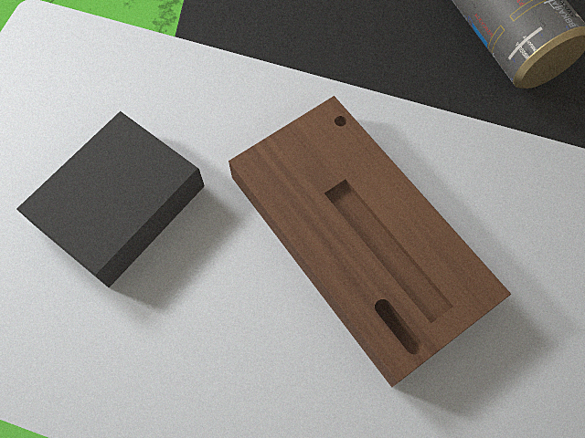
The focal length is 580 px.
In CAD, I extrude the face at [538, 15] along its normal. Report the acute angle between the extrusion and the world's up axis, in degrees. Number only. 20
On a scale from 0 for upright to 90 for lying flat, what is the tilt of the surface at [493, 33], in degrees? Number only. 9
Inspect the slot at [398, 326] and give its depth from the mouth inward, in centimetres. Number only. 2.0
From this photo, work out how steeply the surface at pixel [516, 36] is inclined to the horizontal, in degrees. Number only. 56
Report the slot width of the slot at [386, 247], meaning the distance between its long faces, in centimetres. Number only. 2.0
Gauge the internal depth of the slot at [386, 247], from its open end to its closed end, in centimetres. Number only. 0.6
